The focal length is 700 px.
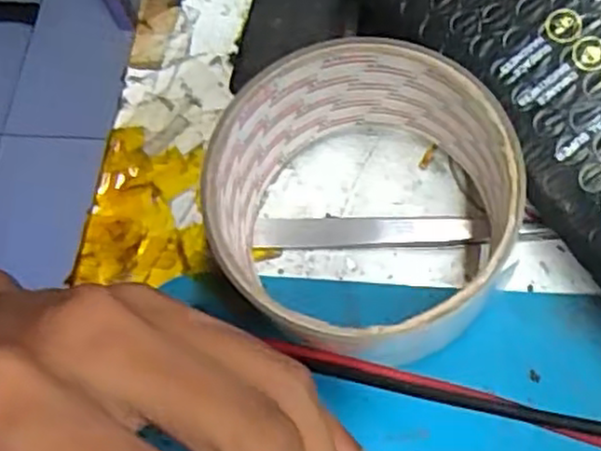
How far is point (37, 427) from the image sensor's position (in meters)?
0.135

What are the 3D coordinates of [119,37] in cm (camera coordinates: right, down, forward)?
(-36.1, -37.7, 143.3)

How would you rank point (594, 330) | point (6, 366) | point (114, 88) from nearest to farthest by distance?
point (6, 366) < point (594, 330) < point (114, 88)

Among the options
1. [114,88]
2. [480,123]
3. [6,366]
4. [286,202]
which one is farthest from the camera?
[114,88]

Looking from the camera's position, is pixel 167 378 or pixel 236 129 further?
pixel 236 129

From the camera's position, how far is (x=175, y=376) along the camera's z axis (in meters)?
0.148

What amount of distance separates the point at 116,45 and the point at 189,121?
1.274 metres

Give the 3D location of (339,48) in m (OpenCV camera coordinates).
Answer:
(0.011, -0.049, 0.191)

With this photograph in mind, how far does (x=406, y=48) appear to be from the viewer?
18.7 centimetres

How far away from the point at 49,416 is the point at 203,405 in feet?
0.092

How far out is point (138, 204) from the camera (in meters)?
0.240

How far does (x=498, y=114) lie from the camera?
0.585 feet

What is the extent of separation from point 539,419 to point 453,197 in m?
0.094

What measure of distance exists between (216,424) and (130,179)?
0.121 meters

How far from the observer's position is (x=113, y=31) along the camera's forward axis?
1428 millimetres

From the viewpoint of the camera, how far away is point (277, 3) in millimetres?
266

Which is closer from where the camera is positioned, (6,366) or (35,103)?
(6,366)

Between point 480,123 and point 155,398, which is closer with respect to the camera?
point 155,398

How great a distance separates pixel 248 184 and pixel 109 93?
4.435ft

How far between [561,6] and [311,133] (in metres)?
0.087

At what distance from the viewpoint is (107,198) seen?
0.240 meters

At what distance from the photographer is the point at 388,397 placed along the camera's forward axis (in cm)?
20.7

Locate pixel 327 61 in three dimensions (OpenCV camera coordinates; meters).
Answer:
(0.008, -0.046, 0.196)
